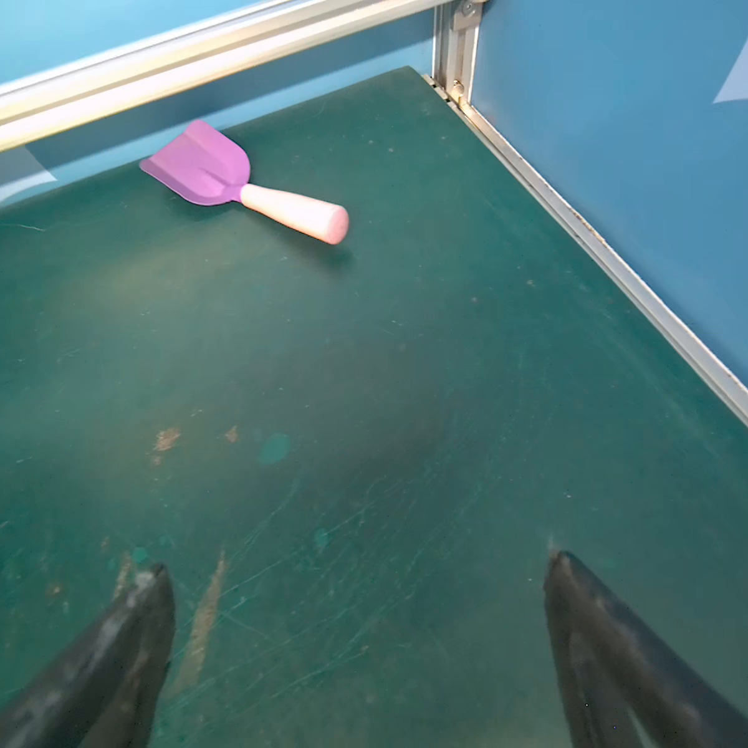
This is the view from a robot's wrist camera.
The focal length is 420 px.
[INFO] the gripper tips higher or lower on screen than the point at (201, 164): lower
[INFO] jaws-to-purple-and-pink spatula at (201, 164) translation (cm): left: 12, up: 5, forward: 32
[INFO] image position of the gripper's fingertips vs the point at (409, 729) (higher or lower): higher
